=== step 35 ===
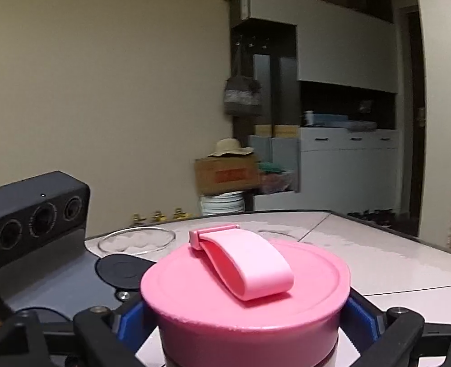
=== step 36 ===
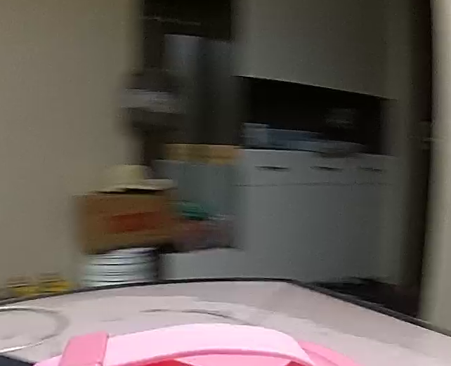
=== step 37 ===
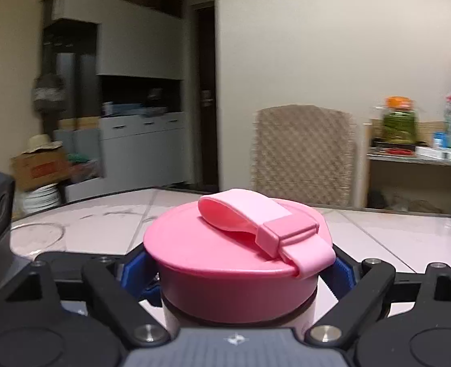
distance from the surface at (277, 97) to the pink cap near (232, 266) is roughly 1.36 metres
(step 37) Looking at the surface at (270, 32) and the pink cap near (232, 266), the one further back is the surface at (270, 32).
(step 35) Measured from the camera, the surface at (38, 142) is 2.06 metres away.
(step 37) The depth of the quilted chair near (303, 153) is 1.22 metres.
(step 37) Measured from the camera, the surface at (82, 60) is 2.23 metres away.
